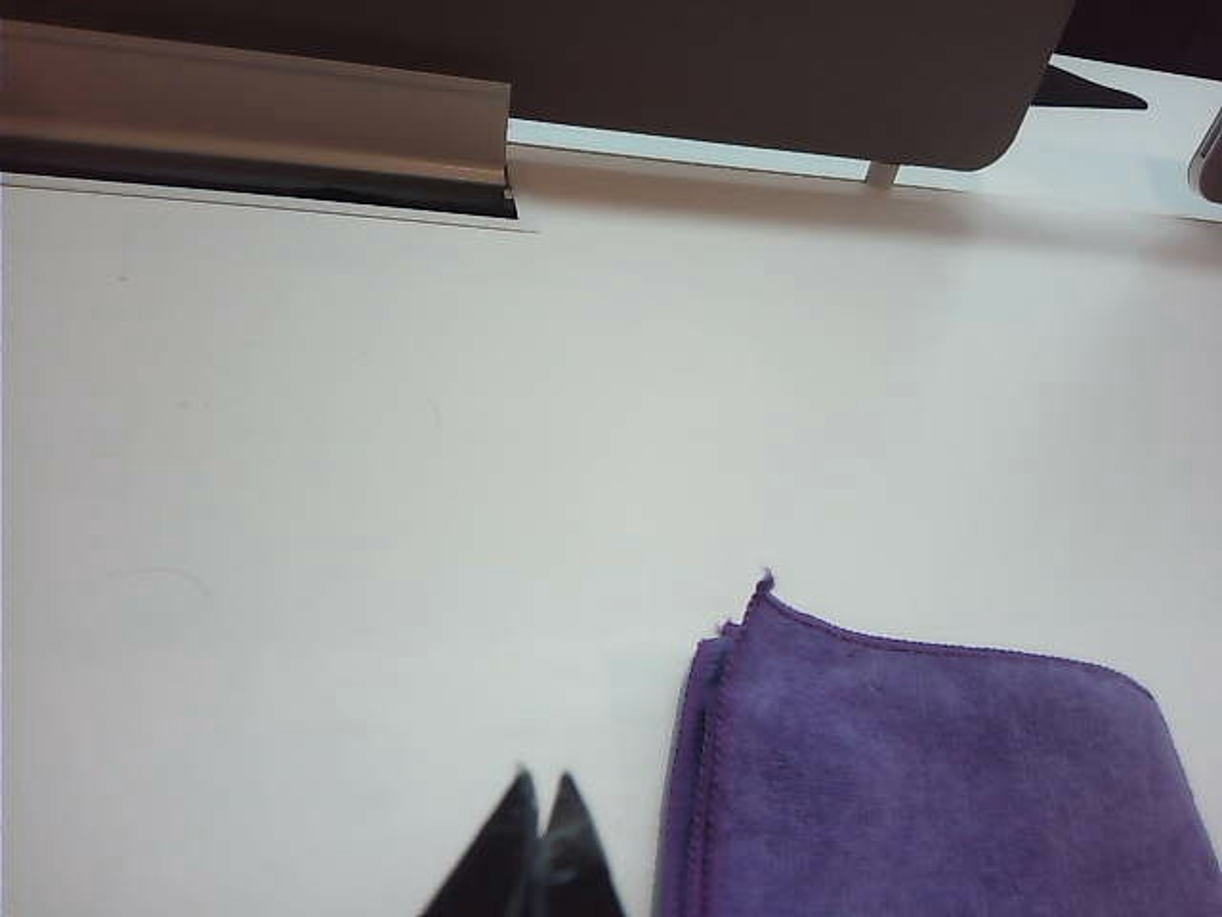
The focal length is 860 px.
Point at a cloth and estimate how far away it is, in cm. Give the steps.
Position in the image: (917, 784)
Edges: (674, 746), (1173, 746)
Size in pixels = 1173 - 674 = 499 px
Actual size ≈ 15.0 cm
Depth = focal length * actual size / size in pixels = 860 * 15.0 / 499 = 25.9 cm
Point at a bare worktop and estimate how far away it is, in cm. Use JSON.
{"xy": [478, 440], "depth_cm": 35.9}
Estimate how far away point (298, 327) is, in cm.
40.3
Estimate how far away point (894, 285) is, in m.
0.56
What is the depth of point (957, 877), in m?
0.23
